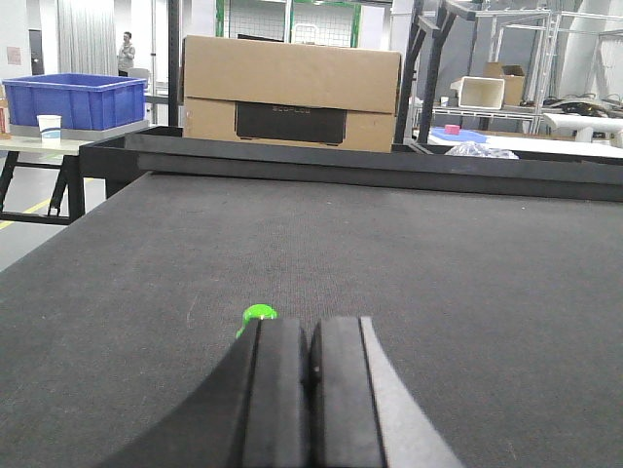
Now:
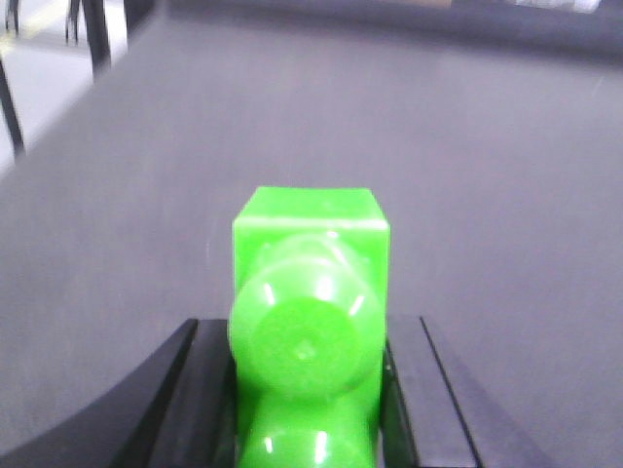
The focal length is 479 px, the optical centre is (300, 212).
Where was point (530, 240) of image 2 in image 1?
[481, 301]
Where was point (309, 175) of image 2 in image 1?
[279, 266]
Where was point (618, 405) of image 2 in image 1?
[584, 406]
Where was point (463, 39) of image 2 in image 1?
[403, 182]
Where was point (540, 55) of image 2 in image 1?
[470, 191]
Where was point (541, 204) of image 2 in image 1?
[487, 278]
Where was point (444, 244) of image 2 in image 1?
[405, 306]
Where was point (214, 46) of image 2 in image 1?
[191, 194]
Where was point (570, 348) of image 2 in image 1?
[531, 370]
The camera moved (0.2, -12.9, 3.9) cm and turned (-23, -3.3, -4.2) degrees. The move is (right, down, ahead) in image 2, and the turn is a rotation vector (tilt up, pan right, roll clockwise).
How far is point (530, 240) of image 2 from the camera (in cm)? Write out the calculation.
Match in image 1: (481, 301)
Lens distortion: small
Corrected for the turn = (481, 301) rotated by (23, 3.3, 4.2) degrees = (514, 121)
Disparity in y = 121 - 240 = -119 px
Pixels from centre = 121 - 212 = -91 px
Depth = (focal length · move down - pixels from centre · move ahead) / disparity = (479 · (-12.9) - (-91) · 3.9) / (-119) = (-6179.1 - (-354.9)) / (-119) = -5824.2 / (-119) = 48.9 cm
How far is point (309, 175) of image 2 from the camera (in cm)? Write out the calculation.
Match in image 1: (279, 266)
Lens distortion: small
Corrected for the turn = (279, 266) rotated by (23, 3.3, 4.2) degrees = (310, 69)
Disparity in y = 69 - 175 = -106 px
Pixels from centre = 69 - 212 = -143 px
Depth = (focal length · move down - pixels from centre · move ahead) / disparity = (479 · (-12.9) - (-143) · 3.9) / (-106) = (-6179.1 - (-557.7)) / (-106) = -5621.4 / (-106) = 53.0 cm
